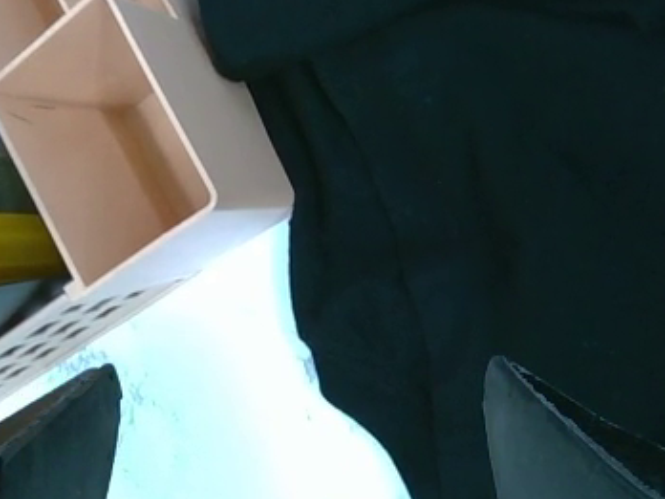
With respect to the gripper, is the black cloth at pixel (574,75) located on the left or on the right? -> right
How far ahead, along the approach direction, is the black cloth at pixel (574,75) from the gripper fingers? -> 0.147m
